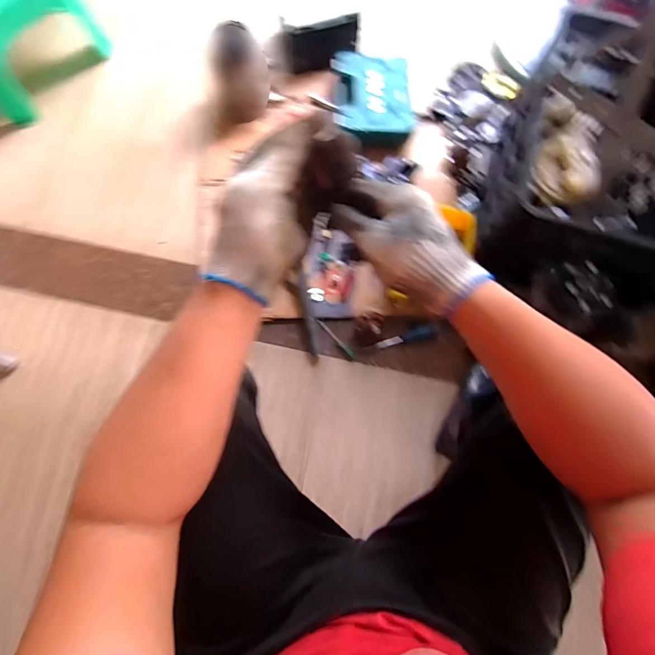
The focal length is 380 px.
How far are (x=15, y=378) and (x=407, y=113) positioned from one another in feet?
3.670

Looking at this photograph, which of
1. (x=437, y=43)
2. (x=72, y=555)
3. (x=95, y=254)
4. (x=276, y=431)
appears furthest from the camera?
(x=437, y=43)

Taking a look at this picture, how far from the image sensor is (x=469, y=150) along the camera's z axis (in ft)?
3.308

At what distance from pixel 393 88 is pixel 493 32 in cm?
82.1

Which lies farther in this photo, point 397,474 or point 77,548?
point 397,474

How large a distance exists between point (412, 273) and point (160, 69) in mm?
1226

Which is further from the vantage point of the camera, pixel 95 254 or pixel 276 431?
pixel 95 254

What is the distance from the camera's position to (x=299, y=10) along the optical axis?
5.601 feet

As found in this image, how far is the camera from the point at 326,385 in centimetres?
86.6

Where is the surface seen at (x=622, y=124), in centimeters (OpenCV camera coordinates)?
(60.8, -41.9, 78.2)

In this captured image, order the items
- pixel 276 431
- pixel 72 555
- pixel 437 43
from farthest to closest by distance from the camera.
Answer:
pixel 437 43 → pixel 276 431 → pixel 72 555

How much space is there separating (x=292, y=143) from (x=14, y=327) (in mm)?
907

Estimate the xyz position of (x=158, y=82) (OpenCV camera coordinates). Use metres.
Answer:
(-0.491, -0.715, 1.106)

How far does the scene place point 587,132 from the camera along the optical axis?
3.062 feet

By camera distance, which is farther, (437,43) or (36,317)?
(437,43)

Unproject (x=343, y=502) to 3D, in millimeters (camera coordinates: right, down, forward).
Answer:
(35, 372, 809)

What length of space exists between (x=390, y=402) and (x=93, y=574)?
2.229 ft

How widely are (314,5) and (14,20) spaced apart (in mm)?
1261

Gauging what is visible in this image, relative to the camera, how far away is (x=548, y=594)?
40.1 cm

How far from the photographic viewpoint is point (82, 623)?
240mm

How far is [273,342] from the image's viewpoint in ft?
2.826

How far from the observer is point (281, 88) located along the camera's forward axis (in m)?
1.072

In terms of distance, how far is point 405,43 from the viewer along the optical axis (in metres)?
1.670
